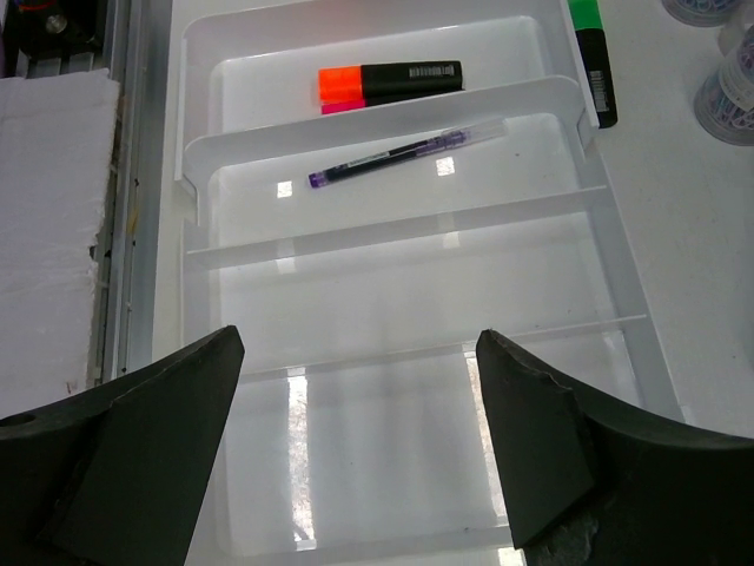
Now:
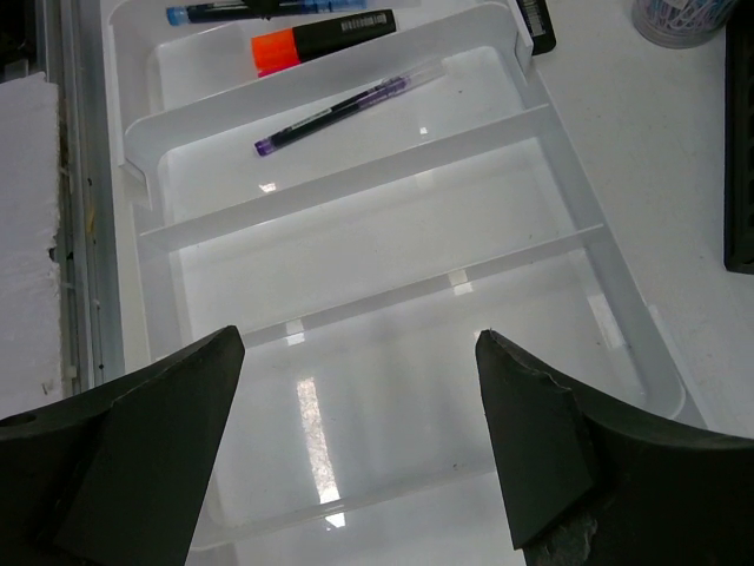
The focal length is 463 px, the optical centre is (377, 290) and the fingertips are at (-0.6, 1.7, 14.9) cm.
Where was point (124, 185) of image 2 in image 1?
[172, 193]
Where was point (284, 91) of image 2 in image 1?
[345, 128]
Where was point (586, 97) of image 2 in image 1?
[640, 179]
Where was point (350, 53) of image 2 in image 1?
[417, 104]
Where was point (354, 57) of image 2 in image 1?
[417, 107]
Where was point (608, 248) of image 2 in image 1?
[645, 332]
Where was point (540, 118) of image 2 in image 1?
[593, 195]
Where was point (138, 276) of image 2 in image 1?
[180, 294]
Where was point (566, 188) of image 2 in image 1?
[610, 267]
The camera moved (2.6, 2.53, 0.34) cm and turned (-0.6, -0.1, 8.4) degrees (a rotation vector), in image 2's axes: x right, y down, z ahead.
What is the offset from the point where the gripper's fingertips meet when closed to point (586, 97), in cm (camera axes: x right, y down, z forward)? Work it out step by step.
In image 1: (640, 179)
Lens distortion: small
Corrected for the turn = (640, 179) rotated by (0.6, 0.1, -8.4) degrees = (622, 136)
Shift in y = 136 - 97 = 39 px
Pixels from centre = 136 - 290 = -154 px
Depth = (focal length * move down - pixels from centre * move ahead) / shift = (463 * 2.53 - (-154) * 0.34) / 39 = (1171.39 - (-52.36)) / 39 = 1223.75 / 39 = 31.4 cm
Right of the camera: about 14.3 cm
Down from the camera: about -13.2 cm
From the fingertips = (right, down, depth) - fingertips = (14.3, -13.2, 31.4) - (-0.6, 1.7, 14.9) = (14.9, -14.9, 16.5) cm
Is that point where the fingertips would close? no
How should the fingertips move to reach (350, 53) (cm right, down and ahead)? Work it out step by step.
In image 1: (417, 104)
Lens distortion: small
Corrected for the turn = (417, 104) rotated by (0.6, 0.1, -8.4) degrees = (390, 94)
Shift in y = 94 - 53 = 41 px
Pixels from centre = 94 - 290 = -196 px
Depth = (focal length * move down - pixels from centre * move ahead) / shift = (463 * 2.53 - (-196) * 0.34) / 41 = (1171.39 - (-66.64)) / 41 = 1238.03 / 41 = 30.2 cm
Right of the camera = (x - centre x) * depth / focal length = (350 - 377) * 30.2 / 463 = -1.8 cm
Down from the camera = (y - centre y) * depth / focal length = (53 - 290) * 30.2 / 463 = -15.5 cm
From the fingertips = (right, down, depth) - fingertips = (-1.8, -15.5, 30.2) - (-0.6, 1.7, 14.9) = (-1.2, -17.2, 15.3) cm
Is that point where the fingertips would close? no
